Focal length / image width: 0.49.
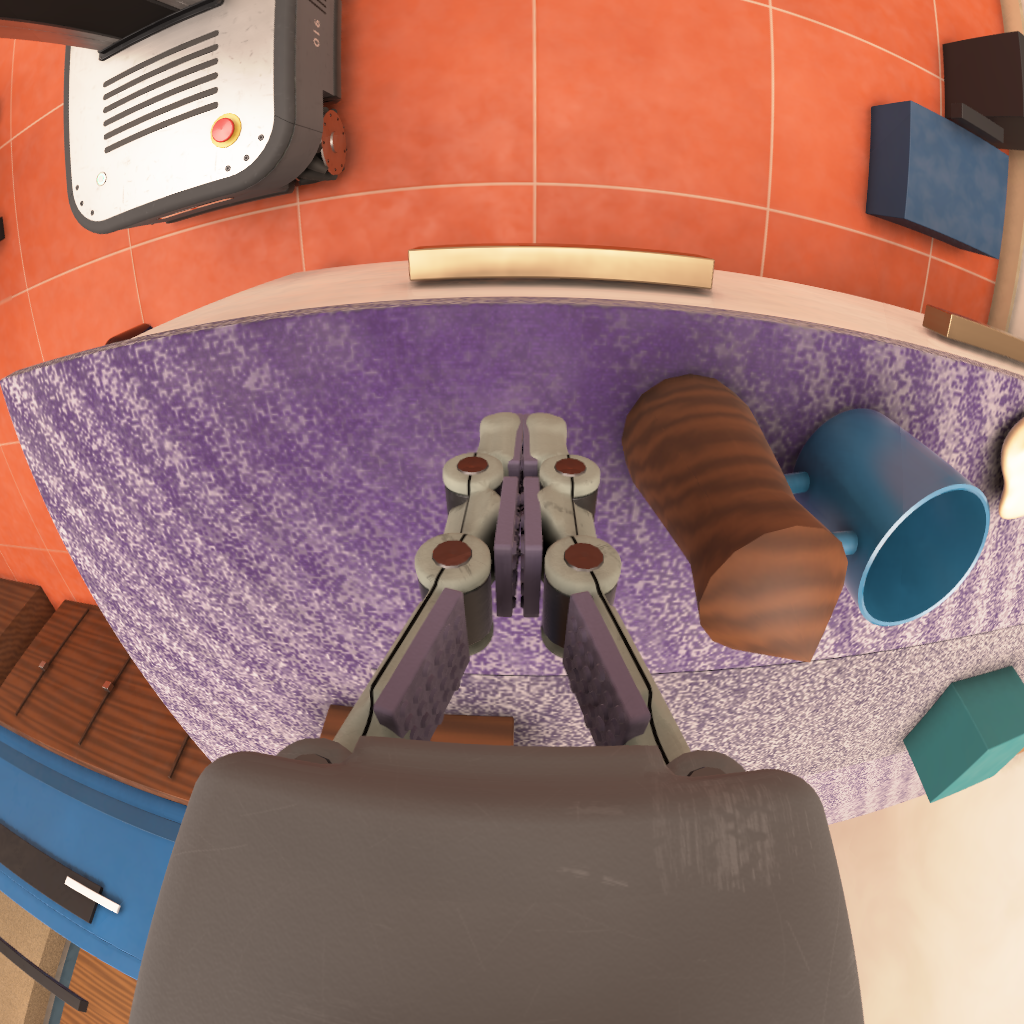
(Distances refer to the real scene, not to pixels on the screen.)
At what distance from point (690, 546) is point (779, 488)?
0.039m

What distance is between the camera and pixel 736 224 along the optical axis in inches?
26.92

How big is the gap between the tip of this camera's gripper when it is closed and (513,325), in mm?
110

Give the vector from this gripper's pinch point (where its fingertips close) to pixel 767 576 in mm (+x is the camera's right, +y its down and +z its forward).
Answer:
(72, 30, -7)

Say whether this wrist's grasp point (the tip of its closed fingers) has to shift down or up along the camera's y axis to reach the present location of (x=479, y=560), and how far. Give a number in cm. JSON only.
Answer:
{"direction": "down", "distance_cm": 2.0}

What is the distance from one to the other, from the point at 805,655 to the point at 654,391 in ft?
0.479

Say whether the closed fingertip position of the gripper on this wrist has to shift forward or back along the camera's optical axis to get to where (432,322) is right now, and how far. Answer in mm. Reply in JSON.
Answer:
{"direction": "forward", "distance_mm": 80}

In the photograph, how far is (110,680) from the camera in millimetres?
1037

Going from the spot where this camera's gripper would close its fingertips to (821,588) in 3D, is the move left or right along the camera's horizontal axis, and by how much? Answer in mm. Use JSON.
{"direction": "right", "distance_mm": 90}

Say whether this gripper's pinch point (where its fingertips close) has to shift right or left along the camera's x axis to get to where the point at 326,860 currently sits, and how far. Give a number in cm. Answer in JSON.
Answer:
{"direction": "left", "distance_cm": 2.1}

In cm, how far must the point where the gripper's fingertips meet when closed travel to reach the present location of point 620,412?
12.1

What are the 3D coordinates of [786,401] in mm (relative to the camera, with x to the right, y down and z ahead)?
(146, -59, 233)

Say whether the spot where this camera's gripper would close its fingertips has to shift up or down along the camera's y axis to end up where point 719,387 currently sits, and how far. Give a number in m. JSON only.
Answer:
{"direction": "up", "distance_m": 0.048}

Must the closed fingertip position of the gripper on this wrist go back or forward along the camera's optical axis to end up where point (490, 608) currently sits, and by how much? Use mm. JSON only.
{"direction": "back", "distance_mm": 37}

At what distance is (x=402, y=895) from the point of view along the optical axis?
0.036 m

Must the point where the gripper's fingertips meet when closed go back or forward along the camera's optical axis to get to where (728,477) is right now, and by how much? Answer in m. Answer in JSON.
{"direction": "forward", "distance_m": 0.028}

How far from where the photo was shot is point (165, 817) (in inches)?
30.96

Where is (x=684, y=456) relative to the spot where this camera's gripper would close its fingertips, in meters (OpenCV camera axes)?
(0.065, -0.011, 0.048)

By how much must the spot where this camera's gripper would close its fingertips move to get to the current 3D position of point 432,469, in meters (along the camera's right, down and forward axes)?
(-0.045, -0.012, 0.124)
